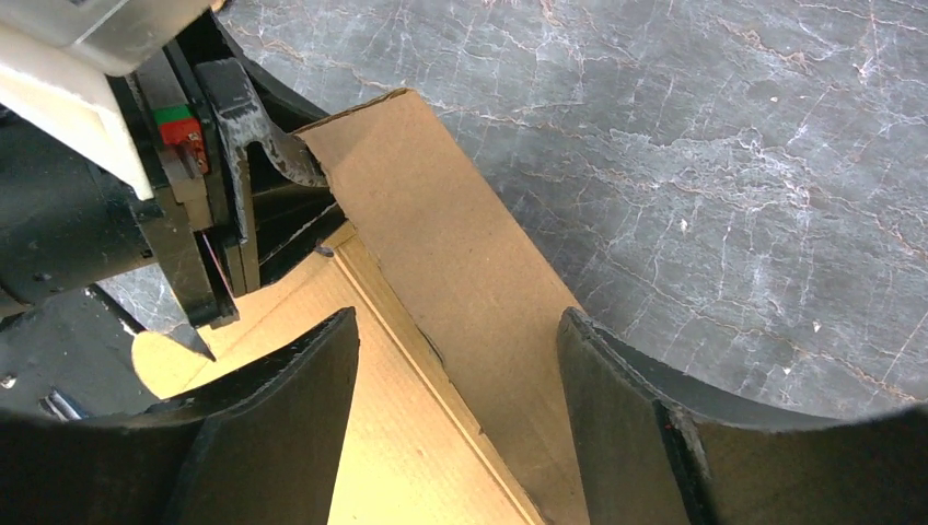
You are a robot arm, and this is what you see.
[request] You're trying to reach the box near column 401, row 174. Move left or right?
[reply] left
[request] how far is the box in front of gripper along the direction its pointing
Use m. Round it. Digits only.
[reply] 0.05
